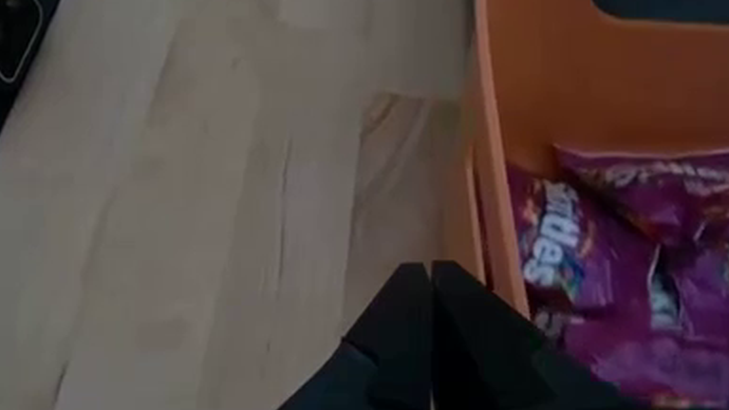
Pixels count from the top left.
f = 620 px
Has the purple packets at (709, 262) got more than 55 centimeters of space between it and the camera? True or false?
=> false
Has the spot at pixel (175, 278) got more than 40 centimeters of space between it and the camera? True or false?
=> false
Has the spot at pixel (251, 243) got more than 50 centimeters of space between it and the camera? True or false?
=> false
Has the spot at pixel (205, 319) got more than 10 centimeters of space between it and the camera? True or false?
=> true
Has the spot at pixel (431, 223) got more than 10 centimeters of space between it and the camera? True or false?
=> true
